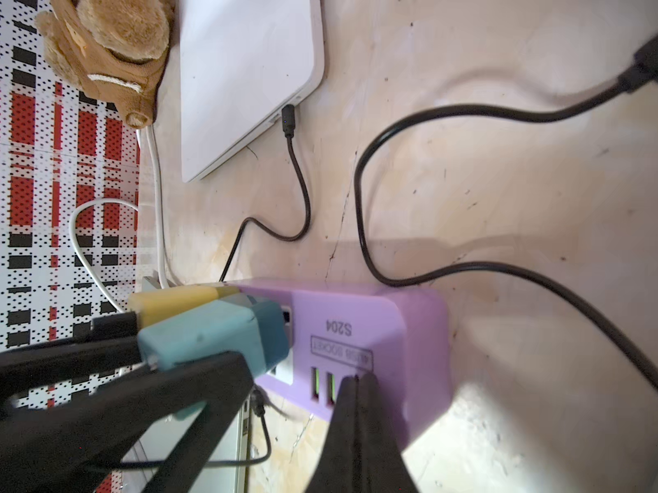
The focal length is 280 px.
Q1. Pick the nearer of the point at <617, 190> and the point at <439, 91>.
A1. The point at <617, 190>.

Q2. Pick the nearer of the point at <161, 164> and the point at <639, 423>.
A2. The point at <639, 423>.

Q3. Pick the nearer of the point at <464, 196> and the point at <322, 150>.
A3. The point at <464, 196>.

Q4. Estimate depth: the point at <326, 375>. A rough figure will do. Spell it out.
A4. Four inches.

